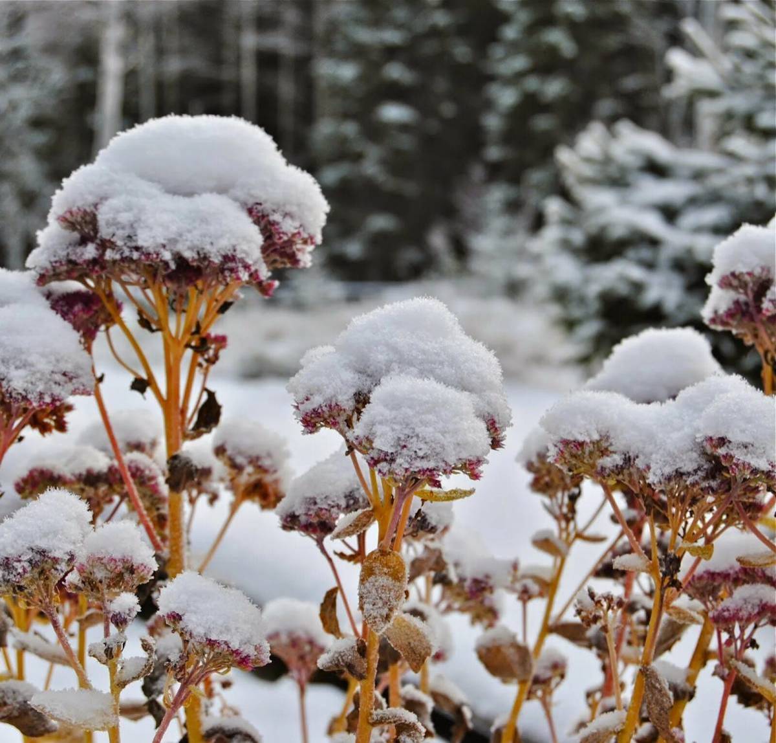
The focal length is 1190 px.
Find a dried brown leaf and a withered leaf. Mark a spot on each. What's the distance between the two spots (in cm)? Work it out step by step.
Dried brown leaf: at (410, 640), depth ≈ 43.7 cm
Withered leaf: at (381, 587), depth ≈ 41.3 cm
Difference in the image plane ≈ 2.6 cm
Depth difference = 43.7 - 41.3 = 2.4 cm
Total distance = sqrt(difference in the image plane^2 + depth difference^2) = sqrt(2.6^2 + 2.4^2) = 3.5 cm
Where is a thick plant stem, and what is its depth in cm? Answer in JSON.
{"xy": [125, 471], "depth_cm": 50.4}
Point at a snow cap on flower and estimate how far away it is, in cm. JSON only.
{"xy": [183, 206], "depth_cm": 48.2}
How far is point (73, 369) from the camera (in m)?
0.473
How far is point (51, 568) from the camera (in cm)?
41.4
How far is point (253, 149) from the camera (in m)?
0.517
